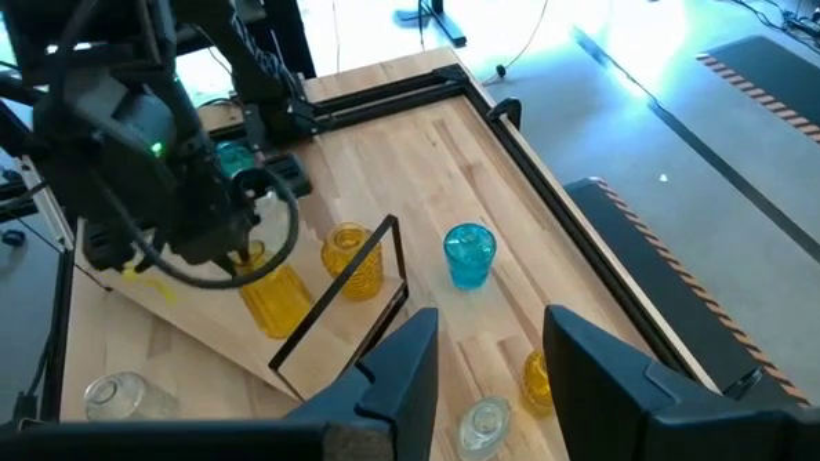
distance from fingertips to the amber vase seen at (x=348, y=236)	443 mm.
